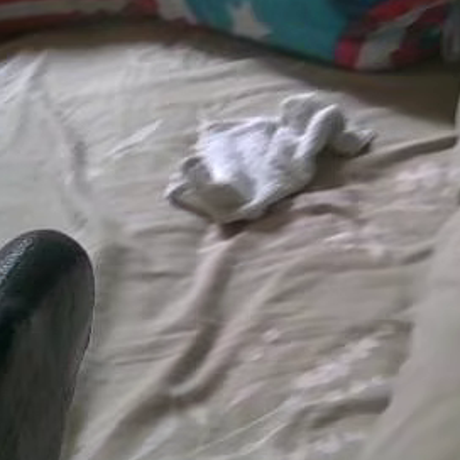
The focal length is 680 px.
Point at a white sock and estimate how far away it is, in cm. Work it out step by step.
Pixel: (259, 163)
Edges: (176, 206), (338, 105)
Size in pixels = sqrt((338 - 176)^2 + (206 - 105)^2) = 191 px
True size ≈ 17.8 cm
Distance from the camera = focal length * true size / size in pixels = 680 * 17.8 / 191 = 63.4 cm
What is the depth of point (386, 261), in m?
0.520
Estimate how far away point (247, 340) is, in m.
0.475
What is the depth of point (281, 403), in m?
0.428
